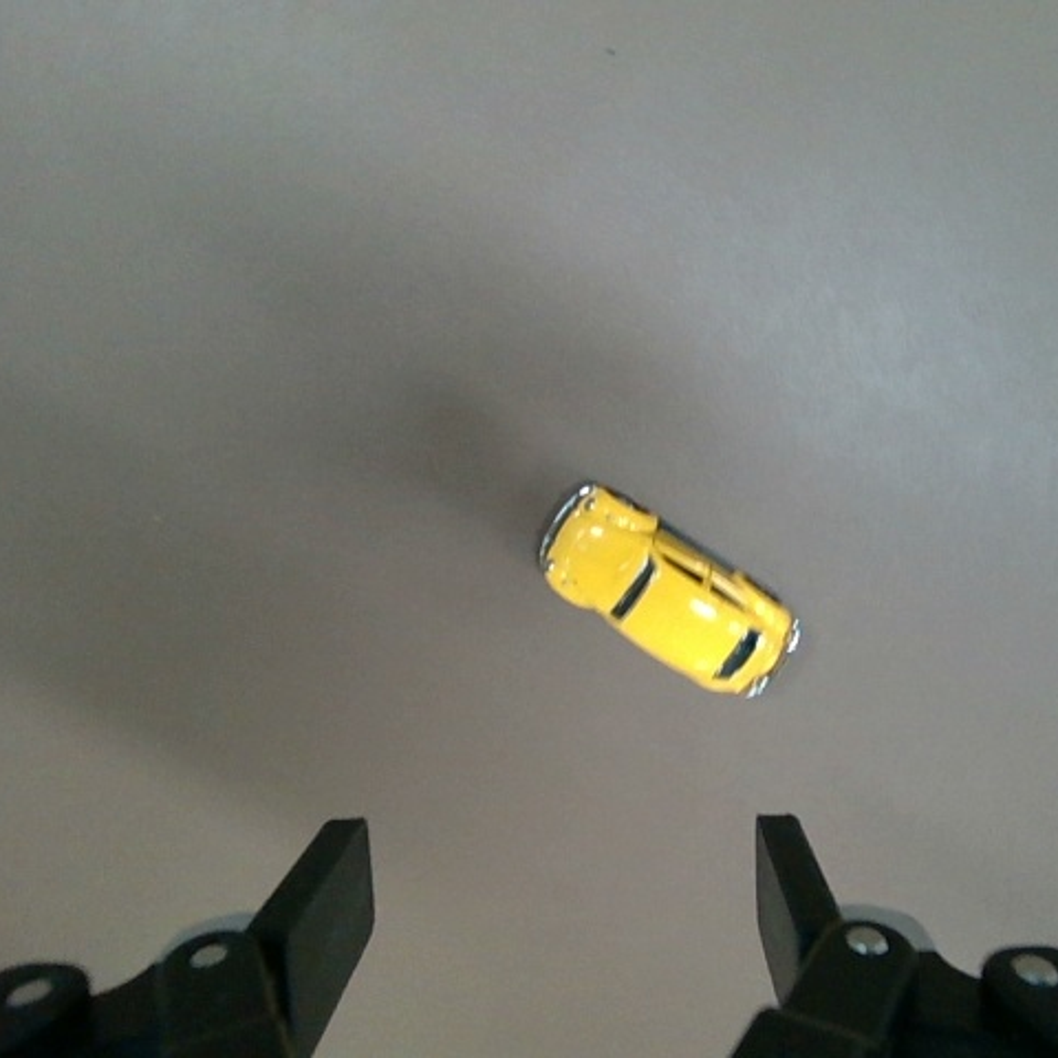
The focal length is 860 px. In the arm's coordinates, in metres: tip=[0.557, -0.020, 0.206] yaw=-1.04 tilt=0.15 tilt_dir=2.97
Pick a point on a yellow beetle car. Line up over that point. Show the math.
Yellow beetle car: at (611, 556)
Going straight down, the gripper lands at: (631, 584)
Gap right in the image: about -0.008 m
Gap up in the image: about 0.010 m
Image right, in the arm's axes = (cos(yaw), sin(yaw)) = (cos(-1.04), sin(-1.04)) = (0.506, -0.862)
Image up, in the arm's axes = (-sin(yaw), cos(yaw)) = (0.862, 0.506)
Move = gap right * image right + gap up * image up = -0.008 * (0.506, -0.862) + 0.010 * (0.862, 0.506) = (0.005, 0.012) m
New position = tip + move = (0.557, -0.020) + (0.005, 0.012) = (0.562, -0.008) m
Distance to move = sqrt(0.005^2 + 0.012^2) = 0.013 m
Lined up to begin with (within 0.02 m)? 0.013 < 0.02, so yes
